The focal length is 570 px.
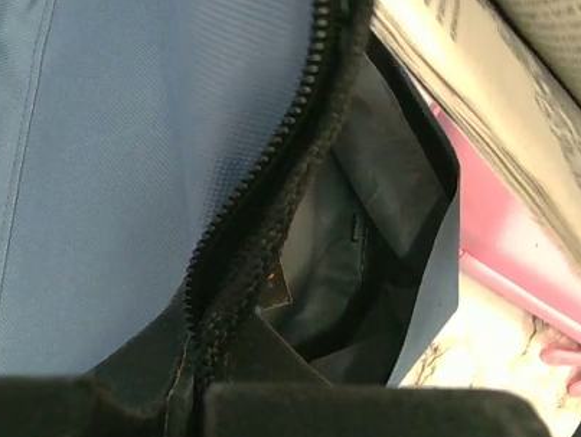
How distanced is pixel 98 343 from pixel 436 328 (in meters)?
0.15

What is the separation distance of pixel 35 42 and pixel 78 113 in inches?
1.59

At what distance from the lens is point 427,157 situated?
0.29m

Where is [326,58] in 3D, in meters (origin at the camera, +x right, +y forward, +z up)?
(0.005, 0.079, 0.022)

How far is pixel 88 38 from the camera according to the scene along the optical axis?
9.77 inches

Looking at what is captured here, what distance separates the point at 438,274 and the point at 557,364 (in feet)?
0.58

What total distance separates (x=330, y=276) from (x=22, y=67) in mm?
188

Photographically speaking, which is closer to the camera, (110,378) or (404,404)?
(404,404)

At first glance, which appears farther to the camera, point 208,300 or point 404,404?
point 208,300

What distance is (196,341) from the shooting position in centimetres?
9.3

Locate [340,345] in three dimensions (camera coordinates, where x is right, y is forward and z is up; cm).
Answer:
(2.6, 30.5, -6.8)

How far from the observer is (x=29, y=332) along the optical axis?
233mm

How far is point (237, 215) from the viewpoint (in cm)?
8.7

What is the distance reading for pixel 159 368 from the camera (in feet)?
0.27

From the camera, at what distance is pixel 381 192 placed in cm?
29.7

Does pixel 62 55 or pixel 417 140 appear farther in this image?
pixel 417 140

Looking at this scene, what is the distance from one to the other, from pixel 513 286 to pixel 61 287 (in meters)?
0.24

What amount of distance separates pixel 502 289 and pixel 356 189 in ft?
0.35

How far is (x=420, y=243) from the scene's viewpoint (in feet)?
0.93

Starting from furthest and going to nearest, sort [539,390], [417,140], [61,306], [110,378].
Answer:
[539,390] > [417,140] > [61,306] > [110,378]

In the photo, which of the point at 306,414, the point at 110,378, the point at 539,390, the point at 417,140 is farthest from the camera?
the point at 539,390

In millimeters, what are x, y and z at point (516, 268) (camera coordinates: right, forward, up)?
(125, 323, -28)

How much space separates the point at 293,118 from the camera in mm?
83
